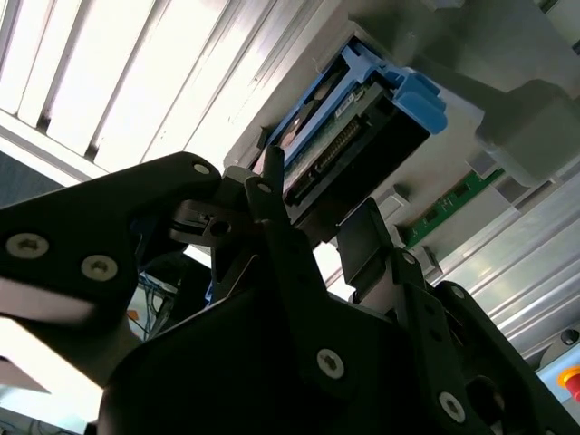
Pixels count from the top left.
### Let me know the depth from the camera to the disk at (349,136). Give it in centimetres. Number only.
11.9

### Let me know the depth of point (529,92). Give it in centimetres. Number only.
12.1

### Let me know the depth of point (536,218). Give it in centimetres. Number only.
30.2

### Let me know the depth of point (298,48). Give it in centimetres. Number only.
23.9

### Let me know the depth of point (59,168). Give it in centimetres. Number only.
29.6

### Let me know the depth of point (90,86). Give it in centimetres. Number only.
26.0

